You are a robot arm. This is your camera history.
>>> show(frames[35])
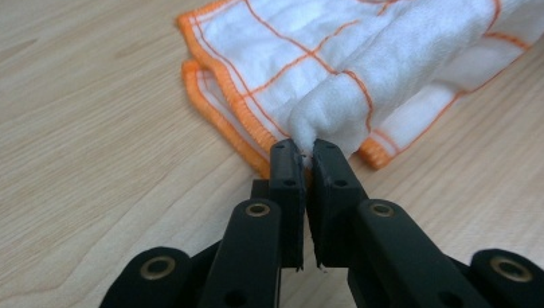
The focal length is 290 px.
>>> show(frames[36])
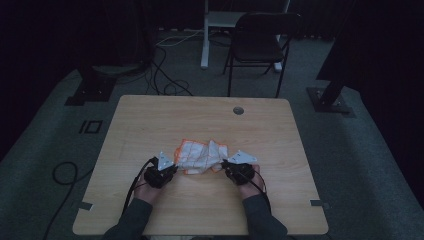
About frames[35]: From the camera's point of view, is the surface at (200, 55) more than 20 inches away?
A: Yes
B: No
B: No
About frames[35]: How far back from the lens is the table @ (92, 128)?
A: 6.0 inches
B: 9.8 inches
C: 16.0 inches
A: 6.0 inches
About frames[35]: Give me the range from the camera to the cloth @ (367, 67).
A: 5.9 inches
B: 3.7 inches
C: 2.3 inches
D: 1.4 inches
B: 3.7 inches
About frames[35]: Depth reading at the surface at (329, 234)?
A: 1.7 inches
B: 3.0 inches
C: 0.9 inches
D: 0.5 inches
B: 3.0 inches
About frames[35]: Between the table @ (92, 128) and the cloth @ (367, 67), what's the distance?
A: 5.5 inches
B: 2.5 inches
A: 5.5 inches
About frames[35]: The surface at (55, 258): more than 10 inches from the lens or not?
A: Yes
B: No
B: No
